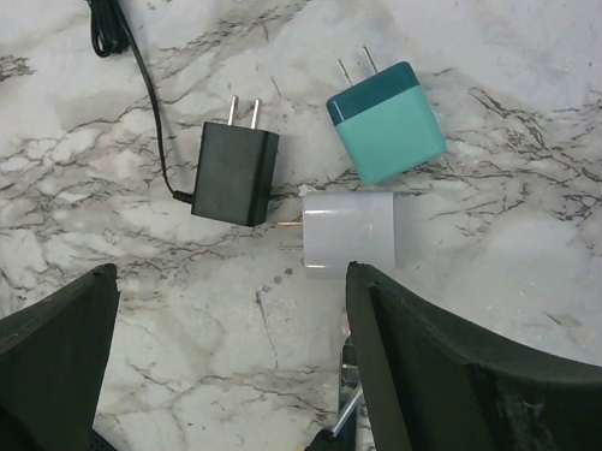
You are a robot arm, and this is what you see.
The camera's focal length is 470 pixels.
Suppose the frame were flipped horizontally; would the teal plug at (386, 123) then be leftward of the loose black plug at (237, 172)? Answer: yes
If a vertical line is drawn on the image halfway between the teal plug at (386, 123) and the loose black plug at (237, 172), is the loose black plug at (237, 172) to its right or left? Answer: left
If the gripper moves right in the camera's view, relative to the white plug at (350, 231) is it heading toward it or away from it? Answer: toward it
